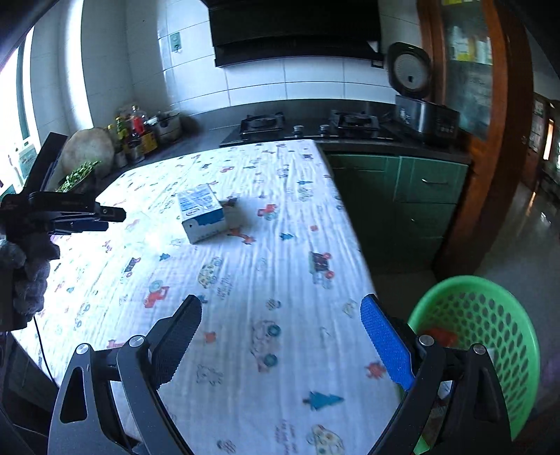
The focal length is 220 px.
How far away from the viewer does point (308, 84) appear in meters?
0.96

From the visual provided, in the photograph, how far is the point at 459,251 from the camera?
0.84 m

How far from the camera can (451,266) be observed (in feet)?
2.98

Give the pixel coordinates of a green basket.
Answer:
[490, 315]

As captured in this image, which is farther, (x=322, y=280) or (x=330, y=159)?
(x=330, y=159)

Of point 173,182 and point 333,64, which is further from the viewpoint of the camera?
point 333,64

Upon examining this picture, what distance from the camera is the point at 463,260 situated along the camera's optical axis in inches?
33.87

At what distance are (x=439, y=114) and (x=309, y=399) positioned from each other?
3.250 ft

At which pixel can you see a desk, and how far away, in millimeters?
(280, 279), 245 millimeters

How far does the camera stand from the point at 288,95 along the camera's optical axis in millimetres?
1013

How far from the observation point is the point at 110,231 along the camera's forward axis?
373 millimetres

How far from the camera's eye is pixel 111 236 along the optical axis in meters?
0.36

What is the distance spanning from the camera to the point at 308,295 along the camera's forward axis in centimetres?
22.4

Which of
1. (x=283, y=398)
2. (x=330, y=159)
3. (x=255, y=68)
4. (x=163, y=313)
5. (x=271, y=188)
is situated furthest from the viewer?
(x=255, y=68)

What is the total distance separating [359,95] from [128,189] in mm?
1217

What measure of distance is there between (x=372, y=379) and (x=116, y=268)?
0.38m

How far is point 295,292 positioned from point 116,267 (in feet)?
0.97

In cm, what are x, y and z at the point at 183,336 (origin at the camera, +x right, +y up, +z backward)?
(-4.4, -4.5, -8.5)

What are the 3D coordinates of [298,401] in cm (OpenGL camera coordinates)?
(1.6, -13.4, -14.1)
